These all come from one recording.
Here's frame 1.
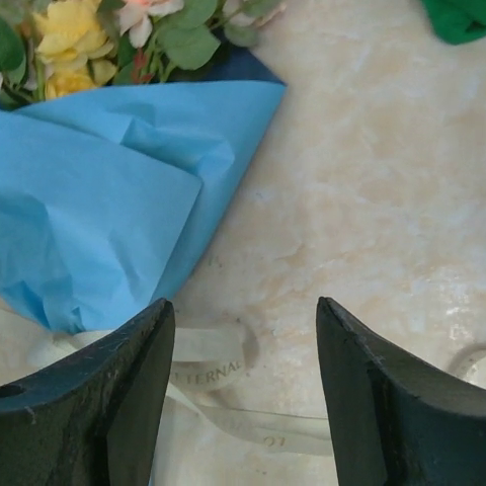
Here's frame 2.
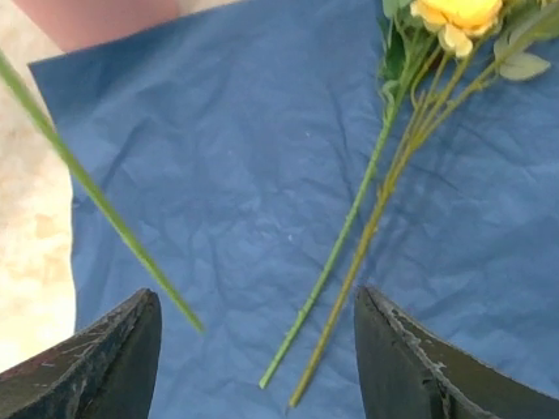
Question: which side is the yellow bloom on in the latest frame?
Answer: right

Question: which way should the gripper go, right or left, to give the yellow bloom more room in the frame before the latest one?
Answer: right

